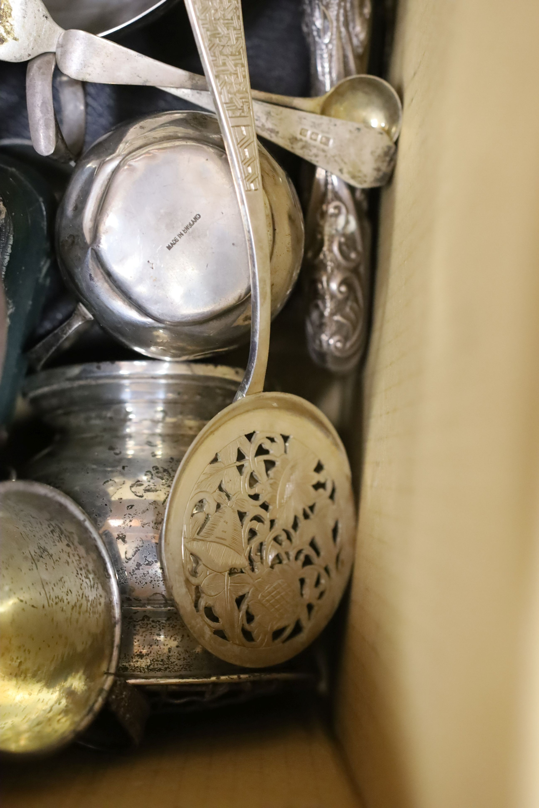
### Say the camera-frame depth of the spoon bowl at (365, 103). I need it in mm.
Depth: 223 millimetres.

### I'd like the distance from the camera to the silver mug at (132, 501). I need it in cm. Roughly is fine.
Approximately 21 centimetres.

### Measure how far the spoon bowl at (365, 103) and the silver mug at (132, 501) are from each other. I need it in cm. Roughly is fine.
13 centimetres or so.

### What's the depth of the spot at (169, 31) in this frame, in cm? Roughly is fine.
Maybe 24 centimetres.

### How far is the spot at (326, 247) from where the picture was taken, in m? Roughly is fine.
Its depth is about 0.23 metres.

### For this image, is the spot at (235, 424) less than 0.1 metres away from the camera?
no

